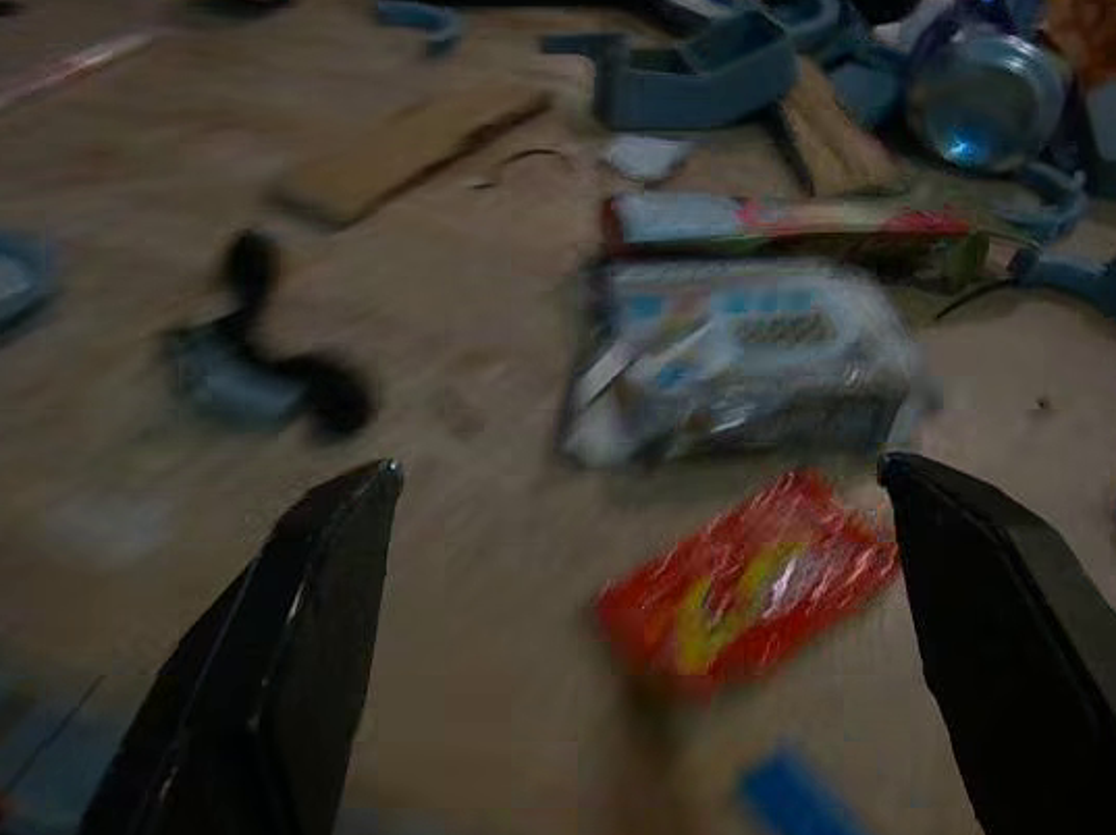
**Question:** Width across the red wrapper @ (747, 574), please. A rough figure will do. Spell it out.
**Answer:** four centimetres

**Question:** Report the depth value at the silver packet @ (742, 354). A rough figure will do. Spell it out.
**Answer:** twenty-five centimetres

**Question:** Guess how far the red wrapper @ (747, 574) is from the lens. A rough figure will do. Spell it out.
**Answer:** twenty centimetres

